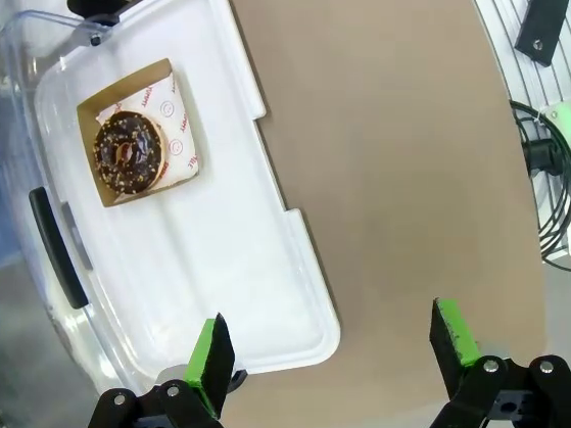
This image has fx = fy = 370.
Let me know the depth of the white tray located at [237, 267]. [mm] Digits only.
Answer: 416
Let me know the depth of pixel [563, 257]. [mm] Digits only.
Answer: 459
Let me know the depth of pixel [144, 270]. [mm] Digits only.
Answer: 447
